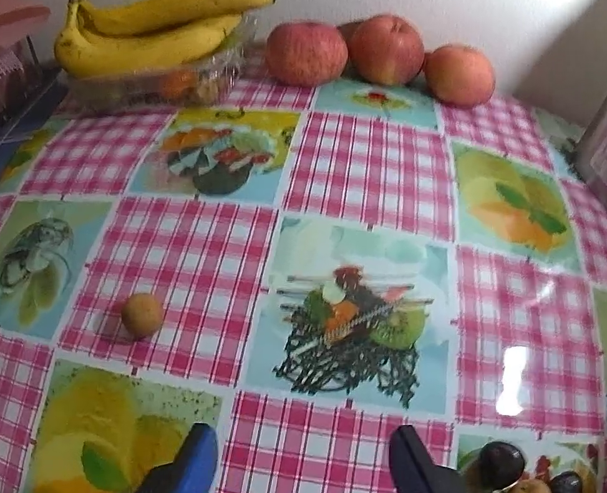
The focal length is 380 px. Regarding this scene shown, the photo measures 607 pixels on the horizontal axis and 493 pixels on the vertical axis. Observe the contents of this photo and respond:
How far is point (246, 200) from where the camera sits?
0.879ft

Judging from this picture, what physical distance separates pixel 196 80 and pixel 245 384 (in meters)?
0.269

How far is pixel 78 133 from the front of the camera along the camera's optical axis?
324mm

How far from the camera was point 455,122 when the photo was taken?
343 millimetres

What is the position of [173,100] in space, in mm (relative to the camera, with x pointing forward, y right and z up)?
(335, -121, 144)

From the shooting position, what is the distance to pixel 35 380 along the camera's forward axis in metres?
0.189

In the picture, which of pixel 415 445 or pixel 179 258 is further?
pixel 179 258

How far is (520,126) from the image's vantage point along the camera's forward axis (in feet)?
1.170

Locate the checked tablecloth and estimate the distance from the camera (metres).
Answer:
(355, 171), 0.286 metres

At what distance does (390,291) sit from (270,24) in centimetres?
33.5

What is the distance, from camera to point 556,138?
35.8 centimetres

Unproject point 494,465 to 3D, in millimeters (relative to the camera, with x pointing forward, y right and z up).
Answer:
(157, 101, -108)

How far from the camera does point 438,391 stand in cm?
19.5

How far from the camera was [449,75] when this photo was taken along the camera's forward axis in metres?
0.334

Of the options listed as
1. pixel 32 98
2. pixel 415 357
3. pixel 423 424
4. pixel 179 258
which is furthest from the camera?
pixel 32 98

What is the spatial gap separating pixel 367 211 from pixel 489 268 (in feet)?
0.307

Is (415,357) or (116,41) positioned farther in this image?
(116,41)

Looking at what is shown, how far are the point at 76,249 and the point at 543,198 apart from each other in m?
0.380
